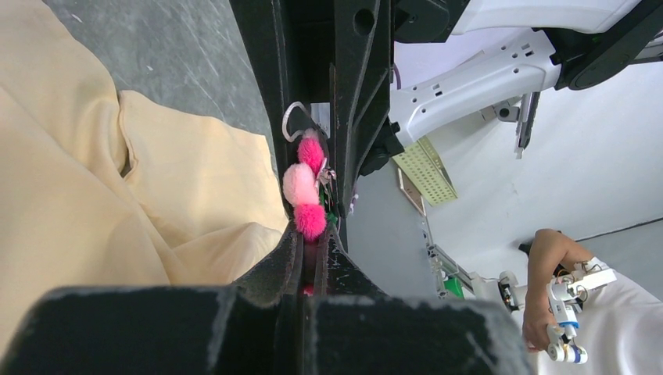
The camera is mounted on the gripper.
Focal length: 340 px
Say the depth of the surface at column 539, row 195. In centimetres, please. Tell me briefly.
About 161.1 cm.
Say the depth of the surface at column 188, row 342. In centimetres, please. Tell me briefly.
About 3.1 cm.
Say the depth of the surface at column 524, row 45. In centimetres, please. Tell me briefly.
About 38.2 cm.
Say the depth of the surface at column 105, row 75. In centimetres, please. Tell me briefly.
About 27.9 cm.
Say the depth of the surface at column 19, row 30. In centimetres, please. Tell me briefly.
About 24.7 cm.
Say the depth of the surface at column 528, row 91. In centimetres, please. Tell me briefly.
About 39.8 cm.
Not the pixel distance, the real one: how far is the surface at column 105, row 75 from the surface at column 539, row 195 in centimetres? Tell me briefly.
I'd say 179.4 cm.
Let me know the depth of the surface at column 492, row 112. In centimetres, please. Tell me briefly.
Roughly 87.6 cm.
